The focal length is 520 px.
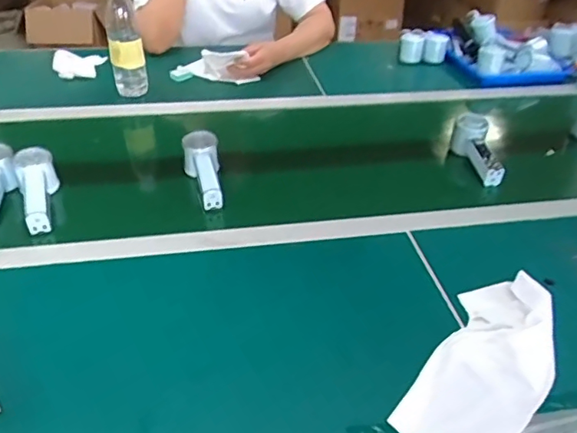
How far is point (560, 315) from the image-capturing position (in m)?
0.918

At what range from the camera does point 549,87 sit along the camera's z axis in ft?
3.820

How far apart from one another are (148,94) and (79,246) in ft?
1.895

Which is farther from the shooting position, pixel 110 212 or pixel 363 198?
pixel 363 198

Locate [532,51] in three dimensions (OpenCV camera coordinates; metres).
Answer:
(0.601, -0.407, 1.286)

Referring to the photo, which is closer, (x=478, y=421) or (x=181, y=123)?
(x=478, y=421)

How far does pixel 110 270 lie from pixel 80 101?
671mm

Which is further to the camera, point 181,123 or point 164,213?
point 181,123

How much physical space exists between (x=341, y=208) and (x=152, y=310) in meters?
0.912

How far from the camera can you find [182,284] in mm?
731

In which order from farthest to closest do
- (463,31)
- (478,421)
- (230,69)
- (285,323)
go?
1. (463,31)
2. (230,69)
3. (285,323)
4. (478,421)

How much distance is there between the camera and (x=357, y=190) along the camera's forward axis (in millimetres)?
1459

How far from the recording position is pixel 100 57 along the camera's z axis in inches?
50.64

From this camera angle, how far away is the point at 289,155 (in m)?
1.604

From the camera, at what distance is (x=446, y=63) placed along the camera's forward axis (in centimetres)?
139.0

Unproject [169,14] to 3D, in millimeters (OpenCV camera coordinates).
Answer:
(-303, -512, 1330)

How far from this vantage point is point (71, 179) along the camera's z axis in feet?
4.002

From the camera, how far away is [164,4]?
4.284 feet

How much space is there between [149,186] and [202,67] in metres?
0.307

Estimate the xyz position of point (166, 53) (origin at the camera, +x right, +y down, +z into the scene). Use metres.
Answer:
(-0.317, -0.422, 1.353)

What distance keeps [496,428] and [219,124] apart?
134.6 centimetres

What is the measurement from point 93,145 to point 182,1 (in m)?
0.434

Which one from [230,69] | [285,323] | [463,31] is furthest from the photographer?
[463,31]
